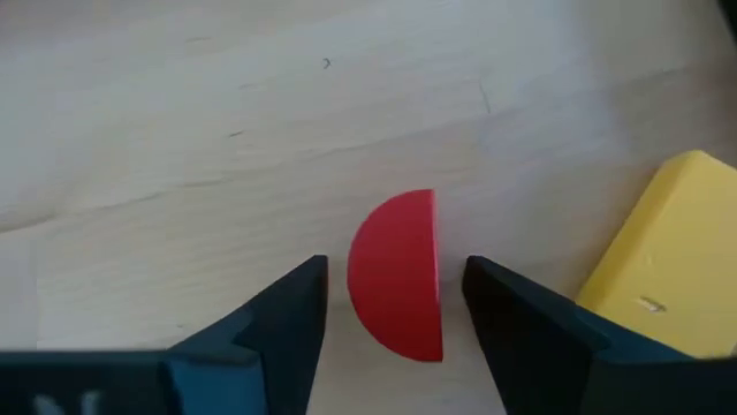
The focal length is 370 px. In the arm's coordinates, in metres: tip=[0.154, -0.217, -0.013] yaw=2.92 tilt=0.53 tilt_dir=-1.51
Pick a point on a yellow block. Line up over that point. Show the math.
Yellow block: at (667, 254)
Spot straight below the gripper: (402, 267)
Gap right in the picture ≈ 0.065 m
Gap up in the picture ≈ 0.003 m
Picture right, in the arm's axes = (cos(yaw), sin(yaw)) = (cos(2.92), sin(2.92)) = (-0.976, 0.220)
Picture up, in the arm's axes = (-sin(yaw), cos(yaw)) = (-0.220, -0.976)
Move = gap right * picture right + gap up * picture up = 0.065 * (-0.976, 0.220) + 0.003 * (-0.220, -0.976) = (-0.064, 0.011) m
Goal = tip + move = (0.154, -0.217) + (-0.064, 0.011) = (0.090, -0.206) m
Length of the move = sqrt((-0.064)^2 + 0.011^2) = 0.065 m
Lined up before the move (within 0.02 m)? 0.065 >= 0.02, so no
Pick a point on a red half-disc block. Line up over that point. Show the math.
Red half-disc block: at (396, 277)
Spot straight below the gripper: (402, 267)
Gap right in the picture ≈ 0.000 m
Gap up in the picture ≈ -0.002 m
Picture right, in the arm's axes = (cos(yaw), sin(yaw)) = (cos(2.92), sin(2.92)) = (-0.976, 0.220)
Picture up, in the arm's axes = (-sin(yaw), cos(yaw)) = (-0.220, -0.976)
Move = gap right * picture right + gap up * picture up = 0.000 * (-0.976, 0.220) + (-0.002) * (-0.220, -0.976) = (0.000, 0.002) m
Goal = tip + move = (0.154, -0.217) + (0.000, 0.002) = (0.154, -0.215) m
Length of the move = sqrt(0.000^2 + 0.002^2) = 0.002 m
Lined up before the move (within 0.02 m)? 0.002 < 0.02, so yes
